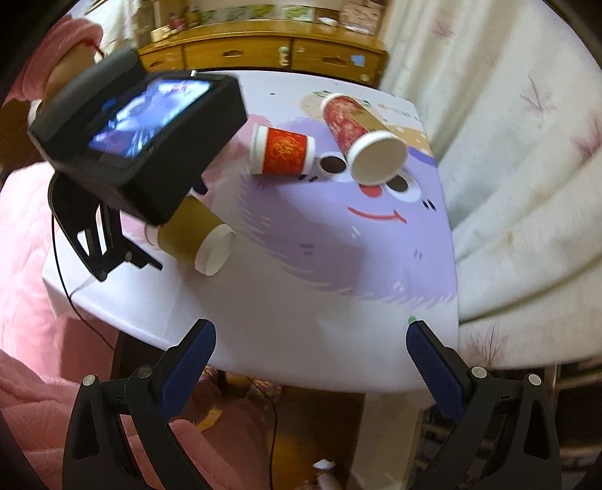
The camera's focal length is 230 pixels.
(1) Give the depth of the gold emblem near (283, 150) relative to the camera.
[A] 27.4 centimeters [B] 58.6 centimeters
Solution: [A] 27.4 centimeters
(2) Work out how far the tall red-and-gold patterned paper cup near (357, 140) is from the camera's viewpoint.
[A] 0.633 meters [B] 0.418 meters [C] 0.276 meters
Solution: [C] 0.276 meters
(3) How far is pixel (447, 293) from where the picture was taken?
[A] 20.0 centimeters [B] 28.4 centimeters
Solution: [B] 28.4 centimeters
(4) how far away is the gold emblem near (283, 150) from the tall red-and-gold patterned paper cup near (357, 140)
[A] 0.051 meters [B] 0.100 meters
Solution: [B] 0.100 meters
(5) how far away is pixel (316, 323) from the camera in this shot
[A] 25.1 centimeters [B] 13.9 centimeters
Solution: [A] 25.1 centimeters
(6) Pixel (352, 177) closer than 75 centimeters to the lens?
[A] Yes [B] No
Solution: [A] Yes
